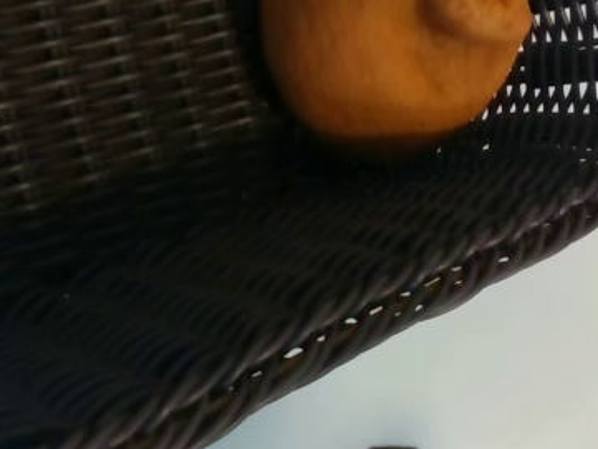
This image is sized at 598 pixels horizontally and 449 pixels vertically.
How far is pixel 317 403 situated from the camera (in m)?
0.307

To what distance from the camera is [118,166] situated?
0.734 feet

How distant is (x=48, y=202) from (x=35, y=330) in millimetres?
37

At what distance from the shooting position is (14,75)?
8.15 inches

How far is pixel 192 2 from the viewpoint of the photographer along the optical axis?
0.236 meters

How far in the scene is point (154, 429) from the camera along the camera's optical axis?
15.5 cm

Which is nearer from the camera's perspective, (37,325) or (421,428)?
(37,325)

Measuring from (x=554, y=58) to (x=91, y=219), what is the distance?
0.469ft

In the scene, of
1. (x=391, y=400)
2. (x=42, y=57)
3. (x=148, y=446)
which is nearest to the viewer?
(x=148, y=446)

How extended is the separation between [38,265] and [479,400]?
0.217 metres

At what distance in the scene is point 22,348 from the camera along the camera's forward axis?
0.181m

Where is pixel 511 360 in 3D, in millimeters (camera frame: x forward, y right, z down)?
(375, 90, 58)

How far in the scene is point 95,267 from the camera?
0.214 meters

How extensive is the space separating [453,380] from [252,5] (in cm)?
18.0

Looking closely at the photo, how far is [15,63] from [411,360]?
19.3 centimetres

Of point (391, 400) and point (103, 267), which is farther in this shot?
point (391, 400)

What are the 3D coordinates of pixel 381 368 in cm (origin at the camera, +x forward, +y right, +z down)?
(32.4, 3.1, 5.4)

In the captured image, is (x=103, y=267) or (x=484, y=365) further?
(x=484, y=365)

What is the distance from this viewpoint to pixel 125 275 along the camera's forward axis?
210 mm

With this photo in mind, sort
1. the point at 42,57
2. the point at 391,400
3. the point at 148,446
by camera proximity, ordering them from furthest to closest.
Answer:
1. the point at 391,400
2. the point at 42,57
3. the point at 148,446

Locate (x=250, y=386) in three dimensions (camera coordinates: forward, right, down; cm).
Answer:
(16.7, -0.9, 3.2)

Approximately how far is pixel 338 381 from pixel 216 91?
0.404 ft

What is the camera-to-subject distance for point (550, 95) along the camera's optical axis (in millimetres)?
260
